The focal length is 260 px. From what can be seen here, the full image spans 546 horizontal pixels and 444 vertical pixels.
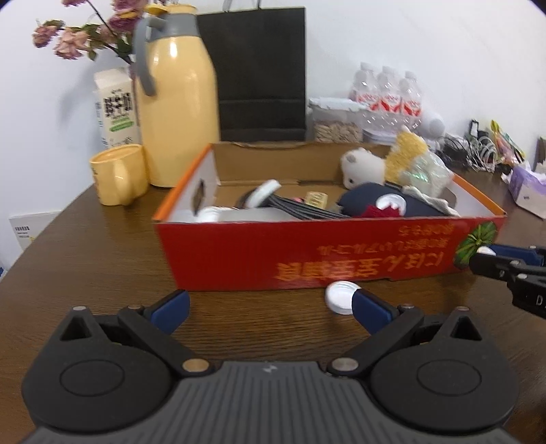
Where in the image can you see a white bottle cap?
(341, 296)

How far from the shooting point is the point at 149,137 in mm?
359

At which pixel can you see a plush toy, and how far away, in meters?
(365, 166), 0.338 meters

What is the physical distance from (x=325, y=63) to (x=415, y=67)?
0.857 feet

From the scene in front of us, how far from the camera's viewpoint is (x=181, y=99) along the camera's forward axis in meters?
0.333

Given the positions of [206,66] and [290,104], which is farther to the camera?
[290,104]

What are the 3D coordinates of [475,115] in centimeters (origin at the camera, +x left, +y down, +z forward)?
(-66.1, -36.2, 56.3)

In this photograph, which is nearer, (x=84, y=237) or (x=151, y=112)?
(x=84, y=237)

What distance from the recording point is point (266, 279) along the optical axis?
20.0cm

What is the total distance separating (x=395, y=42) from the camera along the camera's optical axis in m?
0.474

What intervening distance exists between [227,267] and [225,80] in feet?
1.375

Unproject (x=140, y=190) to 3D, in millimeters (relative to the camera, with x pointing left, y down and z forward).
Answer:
(215, -61, 378)

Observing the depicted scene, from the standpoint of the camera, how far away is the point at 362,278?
0.676ft

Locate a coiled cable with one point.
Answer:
(300, 208)

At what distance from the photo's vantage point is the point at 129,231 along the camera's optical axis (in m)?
0.293

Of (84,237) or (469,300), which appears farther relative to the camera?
(84,237)

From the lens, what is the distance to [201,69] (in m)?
0.333

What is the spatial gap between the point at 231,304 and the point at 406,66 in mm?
701

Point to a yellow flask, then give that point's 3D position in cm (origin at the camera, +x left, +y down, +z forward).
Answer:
[177, 102], at (14.1, -18.9, 33.3)

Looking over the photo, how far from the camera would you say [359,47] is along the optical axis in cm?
49.1

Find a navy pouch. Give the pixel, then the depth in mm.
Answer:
[382,202], 243 mm

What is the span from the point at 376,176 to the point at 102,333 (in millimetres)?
354
